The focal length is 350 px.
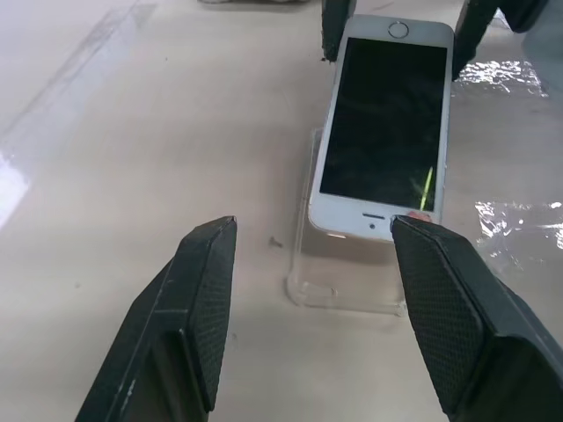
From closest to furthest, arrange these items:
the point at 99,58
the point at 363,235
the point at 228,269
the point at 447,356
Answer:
the point at 447,356 < the point at 228,269 < the point at 363,235 < the point at 99,58

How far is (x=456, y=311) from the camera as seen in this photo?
0.215 ft

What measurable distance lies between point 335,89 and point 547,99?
16.0 centimetres

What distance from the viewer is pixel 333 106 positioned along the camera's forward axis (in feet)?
0.55

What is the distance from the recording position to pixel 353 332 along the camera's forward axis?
5.63 inches

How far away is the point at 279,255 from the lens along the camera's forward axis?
0.562 feet

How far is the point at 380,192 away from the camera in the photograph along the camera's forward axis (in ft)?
0.50

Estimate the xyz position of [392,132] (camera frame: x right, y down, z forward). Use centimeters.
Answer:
(5.0, -3.6, 15.6)

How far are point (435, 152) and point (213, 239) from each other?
0.375 feet

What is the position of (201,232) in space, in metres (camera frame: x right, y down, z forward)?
(-0.019, 0.005, 0.083)

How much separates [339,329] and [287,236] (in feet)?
0.18

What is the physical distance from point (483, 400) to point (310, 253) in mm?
111

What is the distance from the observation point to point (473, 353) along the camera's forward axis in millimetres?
60

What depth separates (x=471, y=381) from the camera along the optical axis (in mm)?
62

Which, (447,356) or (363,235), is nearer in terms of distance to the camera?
(447,356)

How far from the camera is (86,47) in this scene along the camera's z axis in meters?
0.29

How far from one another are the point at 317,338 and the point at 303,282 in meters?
0.03

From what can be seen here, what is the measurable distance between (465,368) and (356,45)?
160mm

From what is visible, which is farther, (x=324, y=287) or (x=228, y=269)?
(x=324, y=287)

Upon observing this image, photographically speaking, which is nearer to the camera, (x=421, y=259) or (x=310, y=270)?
(x=421, y=259)

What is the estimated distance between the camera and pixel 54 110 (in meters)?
0.25

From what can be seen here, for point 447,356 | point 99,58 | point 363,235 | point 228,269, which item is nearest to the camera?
point 447,356

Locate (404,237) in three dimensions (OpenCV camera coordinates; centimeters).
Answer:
(3.3, 0.7, 9.3)
